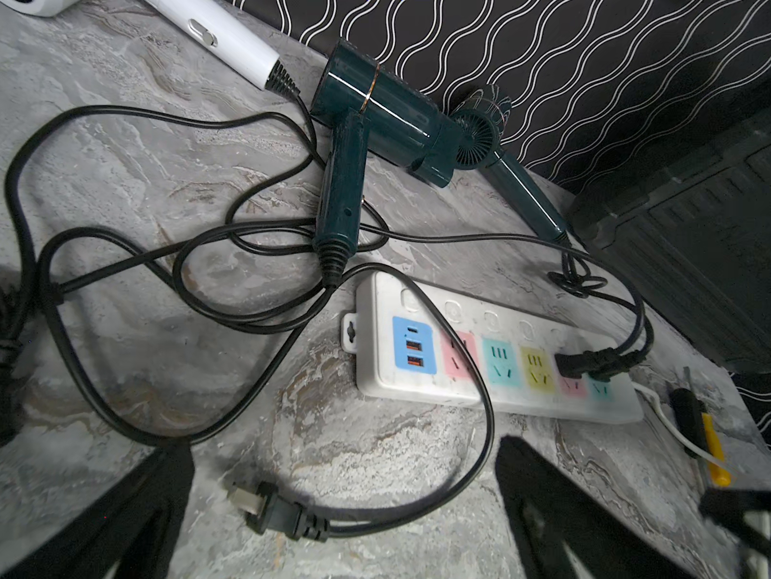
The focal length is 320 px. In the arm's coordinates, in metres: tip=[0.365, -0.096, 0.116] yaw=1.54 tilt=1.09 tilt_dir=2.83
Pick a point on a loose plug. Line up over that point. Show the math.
Loose plug: pixel (272, 512)
Going straight down, the gripper lands at: (255, 470)
Offset right in the image: about 0.004 m
Offset up in the image: about -0.017 m
Image right, in the arm's axes = (cos(yaw), sin(yaw)) = (cos(1.54), sin(1.54)) = (0.031, 1.000)
Image up, in the arm's axes = (-sin(yaw), cos(yaw)) = (-1.000, 0.031)
Move = offset right * image right + offset up * image up = 0.004 * (0.031, 1.000) + (-0.017) * (-1.000, 0.031) = (0.017, 0.003) m
New position = tip + move = (0.365, -0.096) + (0.017, 0.003) = (0.382, -0.093) m
Distance to move = sqrt(0.017^2 + 0.003^2) = 0.017 m
Lined up already (within 0.02 m)? 0.017 < 0.02, so yes
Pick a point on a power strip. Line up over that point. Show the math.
Power strip: pixel (491, 351)
Going straight down, the gripper lands at: (255, 470)
Offset right in the image: about 0.166 m
Offset up in the image: about 0.077 m
Image right, in the arm's axes = (cos(yaw), sin(yaw)) = (cos(1.54), sin(1.54)) = (0.031, 1.000)
Image up, in the arm's axes = (-sin(yaw), cos(yaw)) = (-1.000, 0.031)
Move = offset right * image right + offset up * image up = 0.166 * (0.031, 1.000) + 0.077 * (-1.000, 0.031) = (-0.072, 0.168) m
New position = tip + move = (0.365, -0.096) + (-0.072, 0.168) = (0.293, 0.072) m
Distance to move = sqrt((-0.072)^2 + 0.168^2) = 0.183 m
Lined up already (within 0.02 m)? 0.183 >= 0.02, so no
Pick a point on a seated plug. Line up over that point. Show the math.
Seated plug: pixel (585, 363)
Going straight down, the gripper lands at: (255, 470)
Offset right in the image: about 0.262 m
Offset up in the image: about 0.077 m
Image right, in the arm's axes = (cos(yaw), sin(yaw)) = (cos(1.54), sin(1.54)) = (0.031, 1.000)
Image up, in the arm's axes = (-sin(yaw), cos(yaw)) = (-1.000, 0.031)
Move = offset right * image right + offset up * image up = 0.262 * (0.031, 1.000) + 0.077 * (-1.000, 0.031) = (-0.069, 0.264) m
New position = tip + move = (0.365, -0.096) + (-0.069, 0.264) = (0.296, 0.168) m
Distance to move = sqrt((-0.069)^2 + 0.264^2) = 0.273 m
Lined up already (within 0.02 m)? 0.273 >= 0.02, so no
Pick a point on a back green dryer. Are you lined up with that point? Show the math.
Back green dryer: pixel (523, 193)
Going straight down, the gripper lands at: (255, 470)
Offset right in the image: about 0.277 m
Offset up in the image: about 0.278 m
Image right, in the arm's axes = (cos(yaw), sin(yaw)) = (cos(1.54), sin(1.54)) = (0.031, 1.000)
Image up, in the arm's axes = (-sin(yaw), cos(yaw)) = (-1.000, 0.031)
Move = offset right * image right + offset up * image up = 0.277 * (0.031, 1.000) + 0.278 * (-1.000, 0.031) = (-0.269, 0.286) m
New position = tip + move = (0.365, -0.096) + (-0.269, 0.286) = (0.096, 0.190) m
Distance to move = sqrt((-0.269)^2 + 0.286^2) = 0.393 m
Lined up (within 0.02 m)? 0.393 >= 0.02, so no
